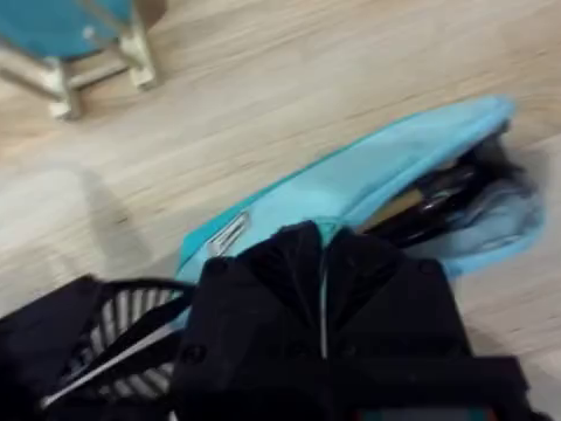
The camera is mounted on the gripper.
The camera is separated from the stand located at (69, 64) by 14in.
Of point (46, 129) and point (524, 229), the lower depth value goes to point (524, 229).
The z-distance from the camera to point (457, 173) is 10in.
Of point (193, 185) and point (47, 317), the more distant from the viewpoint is point (193, 185).
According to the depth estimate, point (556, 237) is 11in from the camera.
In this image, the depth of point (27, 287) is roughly 14in.
